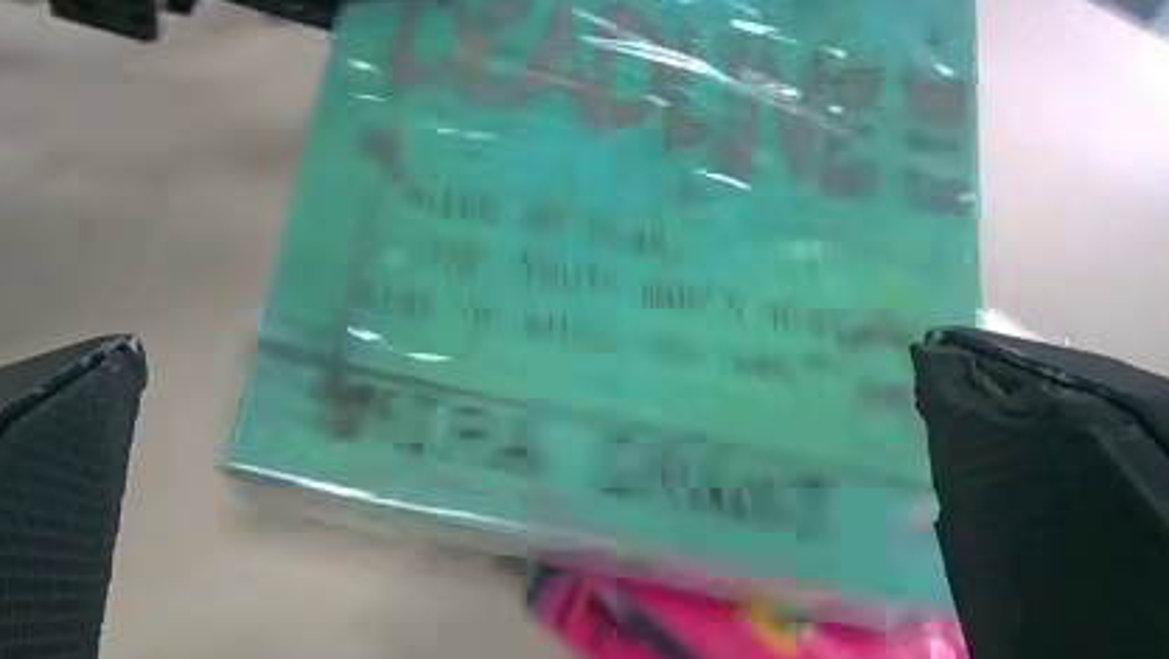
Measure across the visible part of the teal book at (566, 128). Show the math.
Actual size ≈ 15.3 cm
Edges: (326, 71), (975, 226)
Size in the image = √((975 - 326)² + (226 - 71)²) = 667 px
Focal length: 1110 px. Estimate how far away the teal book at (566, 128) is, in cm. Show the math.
Depth = focal length × actual size / size in the image = 1110 × 15.3 / 667 = 25.5 cm
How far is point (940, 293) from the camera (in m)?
0.241
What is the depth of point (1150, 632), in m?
0.067
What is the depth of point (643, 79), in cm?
25.5
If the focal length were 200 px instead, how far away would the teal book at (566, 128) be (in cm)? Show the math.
Depth = focal length × actual size / size in the image = 200 × 15.3 / 667 = 4.6 cm
